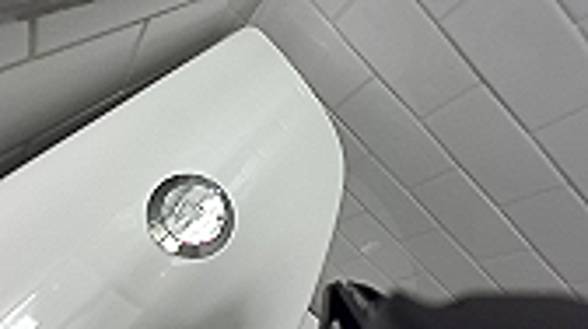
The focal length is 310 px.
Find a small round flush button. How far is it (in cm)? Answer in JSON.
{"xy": [190, 211], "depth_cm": 21.2}
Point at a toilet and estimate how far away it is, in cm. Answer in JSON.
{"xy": [169, 215], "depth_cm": 20.3}
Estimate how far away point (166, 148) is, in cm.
22.4
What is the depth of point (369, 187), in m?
0.462
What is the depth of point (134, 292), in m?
0.174
